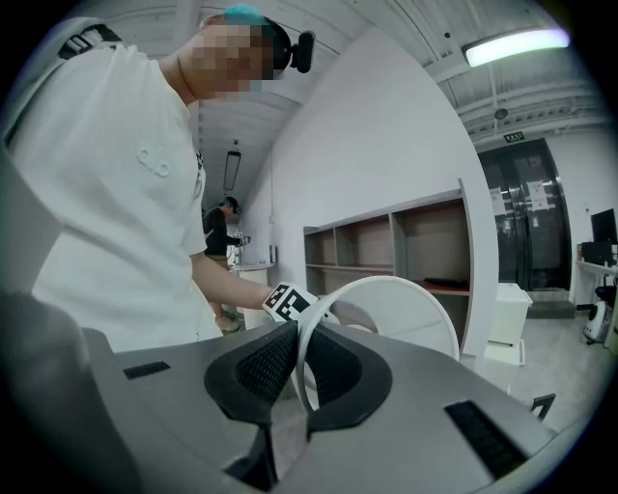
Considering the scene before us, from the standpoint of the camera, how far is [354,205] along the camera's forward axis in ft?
2.648

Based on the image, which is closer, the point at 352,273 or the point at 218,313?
the point at 352,273

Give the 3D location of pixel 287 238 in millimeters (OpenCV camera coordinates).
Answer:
(-231, -106, 1554)

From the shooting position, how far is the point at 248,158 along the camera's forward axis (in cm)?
217.8

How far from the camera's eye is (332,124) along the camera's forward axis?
35.15 inches

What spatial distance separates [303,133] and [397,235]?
1350 mm

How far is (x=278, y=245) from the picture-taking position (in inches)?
69.69

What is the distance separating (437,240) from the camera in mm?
469

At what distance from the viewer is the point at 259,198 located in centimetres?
245.0

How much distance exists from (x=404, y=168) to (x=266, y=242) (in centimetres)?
191.6

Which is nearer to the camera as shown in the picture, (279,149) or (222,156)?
(279,149)

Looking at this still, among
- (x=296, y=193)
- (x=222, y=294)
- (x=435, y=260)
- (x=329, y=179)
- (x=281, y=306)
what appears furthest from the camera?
(x=296, y=193)

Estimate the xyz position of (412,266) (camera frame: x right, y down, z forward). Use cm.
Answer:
(45.7, 8.0, 55.9)

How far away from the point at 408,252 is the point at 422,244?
0.069 metres

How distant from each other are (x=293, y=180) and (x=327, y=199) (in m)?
0.614

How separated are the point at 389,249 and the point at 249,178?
3.010 m

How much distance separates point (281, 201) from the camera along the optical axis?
1.661 metres

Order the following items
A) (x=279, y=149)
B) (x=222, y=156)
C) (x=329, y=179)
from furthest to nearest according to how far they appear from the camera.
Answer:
(x=222, y=156), (x=279, y=149), (x=329, y=179)

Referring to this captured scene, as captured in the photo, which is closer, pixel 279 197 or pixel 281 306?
pixel 281 306

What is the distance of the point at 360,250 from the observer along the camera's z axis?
80.2 centimetres

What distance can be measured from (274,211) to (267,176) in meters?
0.710

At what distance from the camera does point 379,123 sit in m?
0.601

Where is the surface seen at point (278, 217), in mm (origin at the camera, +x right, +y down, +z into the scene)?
(-368, -380, 1738)
